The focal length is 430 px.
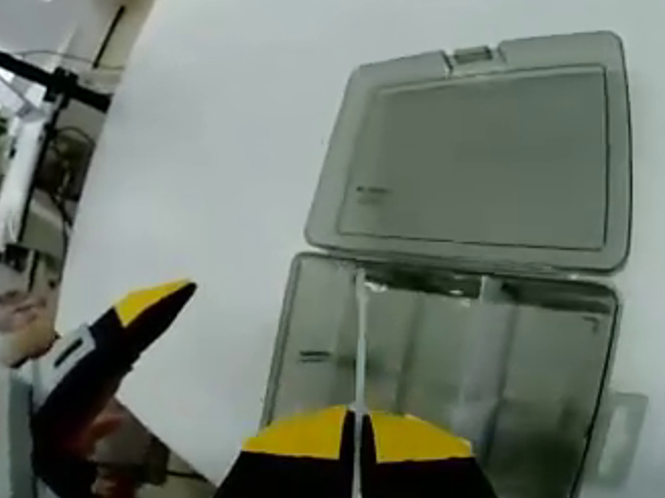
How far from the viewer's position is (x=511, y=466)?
0.174 m

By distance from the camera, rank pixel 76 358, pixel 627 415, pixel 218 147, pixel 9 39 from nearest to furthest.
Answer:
1. pixel 627 415
2. pixel 76 358
3. pixel 218 147
4. pixel 9 39

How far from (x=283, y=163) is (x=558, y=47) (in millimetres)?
213

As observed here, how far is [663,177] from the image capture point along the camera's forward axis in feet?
0.506

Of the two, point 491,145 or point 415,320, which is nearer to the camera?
point 491,145

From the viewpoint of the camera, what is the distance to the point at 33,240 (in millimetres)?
2161

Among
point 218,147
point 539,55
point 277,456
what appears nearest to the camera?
point 277,456

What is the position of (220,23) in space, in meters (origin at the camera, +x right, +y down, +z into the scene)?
(-0.143, -0.277, 0.469)

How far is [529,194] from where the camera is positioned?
0.173 meters

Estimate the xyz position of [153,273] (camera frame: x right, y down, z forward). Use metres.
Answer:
(-0.187, 0.027, 0.423)

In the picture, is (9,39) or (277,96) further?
(9,39)

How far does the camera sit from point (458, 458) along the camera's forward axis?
0.086 m

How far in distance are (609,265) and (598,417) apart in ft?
0.183

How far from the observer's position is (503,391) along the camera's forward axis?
0.186 metres

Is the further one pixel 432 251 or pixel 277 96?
pixel 277 96

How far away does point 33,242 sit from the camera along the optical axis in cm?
217.1

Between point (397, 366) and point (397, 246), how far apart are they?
0.069 meters

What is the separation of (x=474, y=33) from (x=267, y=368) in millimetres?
263

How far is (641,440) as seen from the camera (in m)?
0.139

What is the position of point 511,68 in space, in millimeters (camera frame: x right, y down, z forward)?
(90, -91, 190)

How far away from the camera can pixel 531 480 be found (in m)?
0.166

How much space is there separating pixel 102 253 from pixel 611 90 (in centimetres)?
59.4

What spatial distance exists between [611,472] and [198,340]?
1.032 feet
